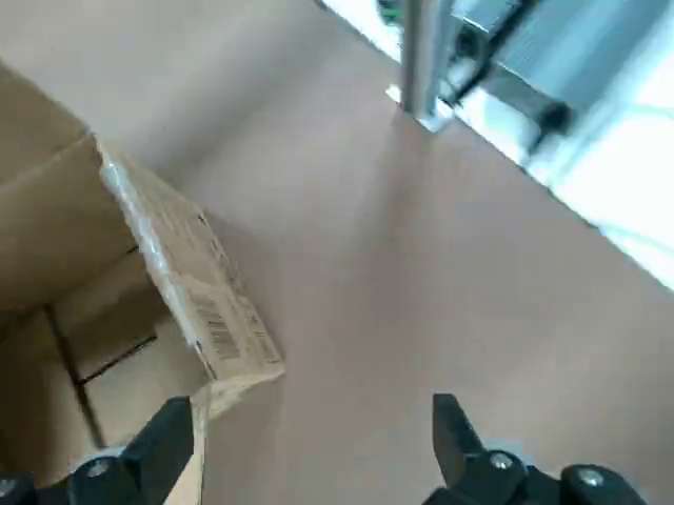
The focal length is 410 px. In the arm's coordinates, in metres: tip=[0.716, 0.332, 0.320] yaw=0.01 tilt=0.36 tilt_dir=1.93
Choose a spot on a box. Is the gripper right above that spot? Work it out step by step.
Box: at (127, 312)
Going straight down, the gripper lands at: (368, 364)
Offset right in the picture: about -0.293 m
Offset up in the picture: about 0.062 m
Picture right, in the arm's axes = (cos(yaw), sin(yaw)) = (cos(0.01), sin(0.01)) = (1.000, 0.010)
Picture up, in the arm's axes = (-sin(yaw), cos(yaw)) = (-0.010, 1.000)
Move = offset right * picture right + offset up * picture up = -0.293 * (1.000, 0.010) + 0.062 * (-0.010, 1.000) = (-0.294, 0.059) m
Goal = tip + move = (0.716, 0.332) + (-0.294, 0.059) = (0.422, 0.391) m
Distance to move = sqrt((-0.294)^2 + 0.059^2) = 0.300 m
Lined up (within 0.02 m)? 0.300 >= 0.02, so no
